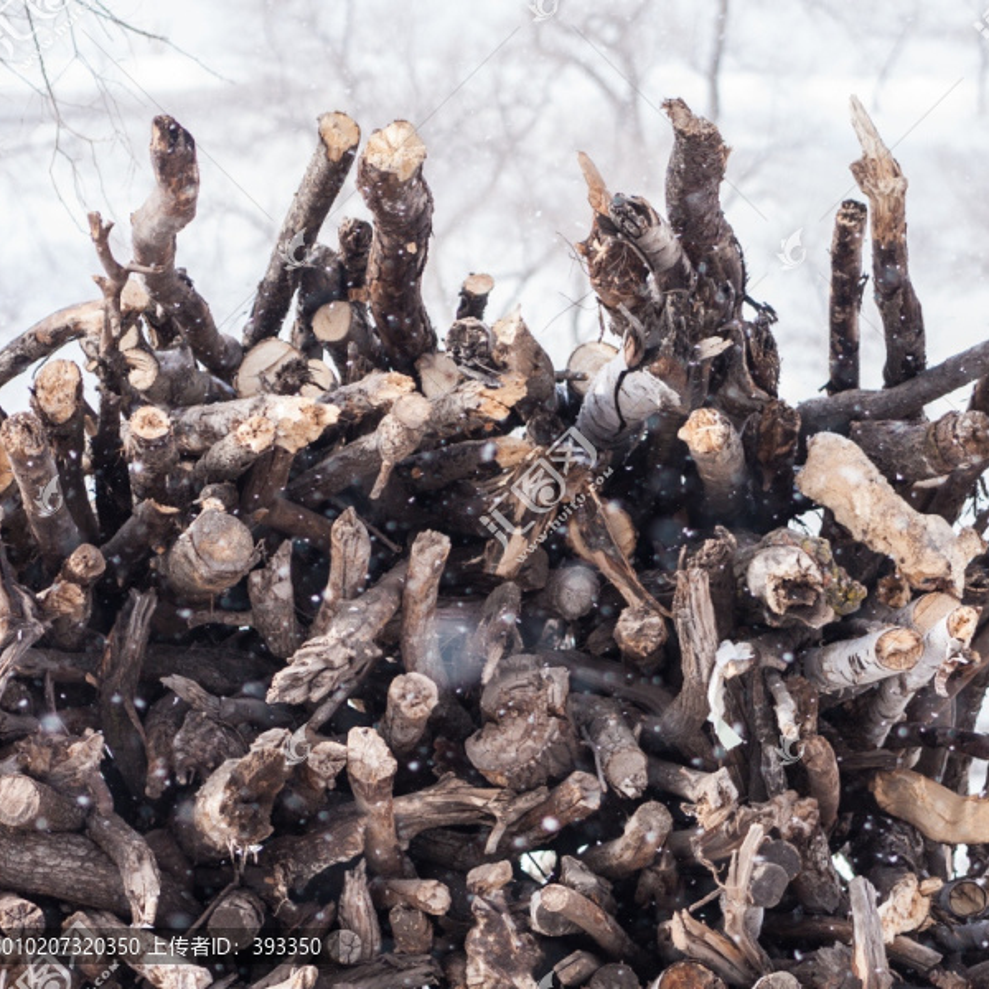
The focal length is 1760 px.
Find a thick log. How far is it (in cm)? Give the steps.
Location: (889, 253)
Edges: (859, 101), (909, 378)
Size in pixels = sqrt((909 - 859)^2 + (378 - 101)^2) = 281 px
True size ≈ 45.0 cm
Depth = focal length * true size / size in pixels = 1760 * 45.0 / 281 = 281.9 cm
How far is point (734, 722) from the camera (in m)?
2.634
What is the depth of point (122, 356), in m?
2.815
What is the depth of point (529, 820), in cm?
258.7
